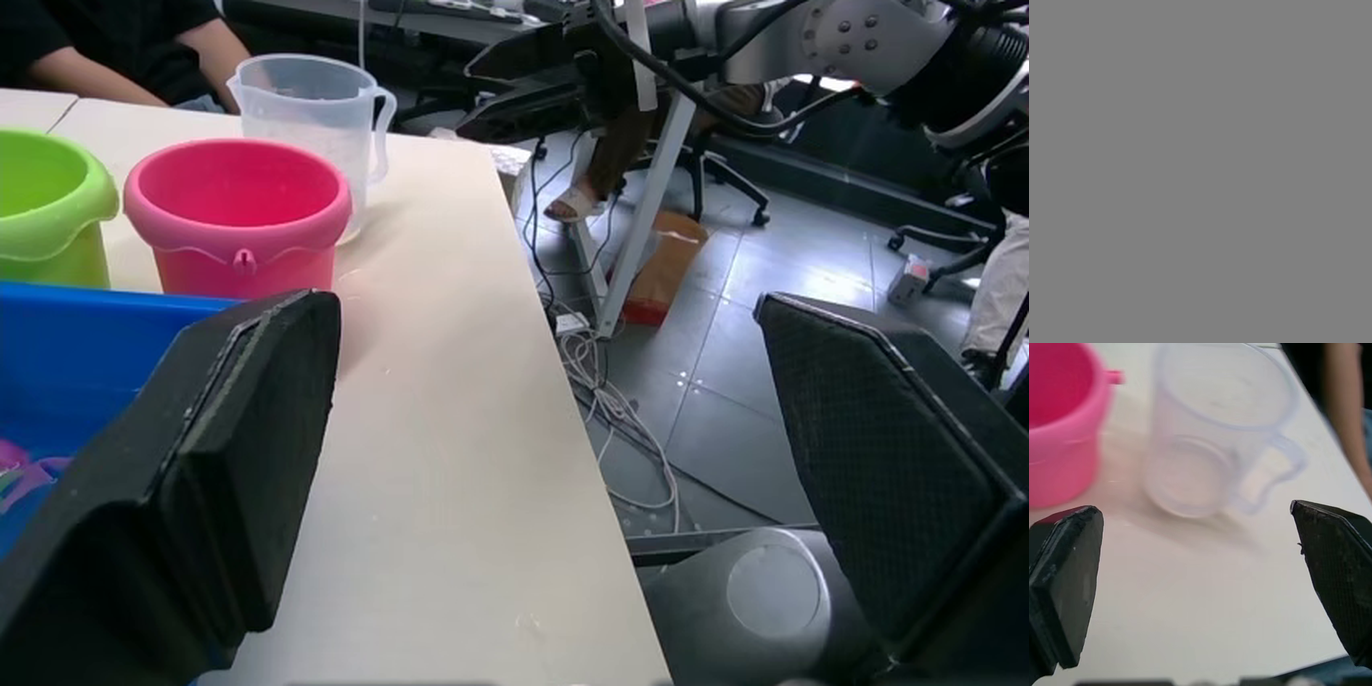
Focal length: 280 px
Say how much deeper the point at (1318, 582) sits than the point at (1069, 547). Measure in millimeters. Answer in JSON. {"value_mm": 22}
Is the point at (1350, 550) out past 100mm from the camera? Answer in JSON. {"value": false}
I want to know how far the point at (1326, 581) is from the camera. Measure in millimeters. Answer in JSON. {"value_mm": 81}
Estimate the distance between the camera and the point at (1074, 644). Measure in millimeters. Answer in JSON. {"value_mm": 66}
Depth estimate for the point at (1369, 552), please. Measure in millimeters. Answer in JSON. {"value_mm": 65}
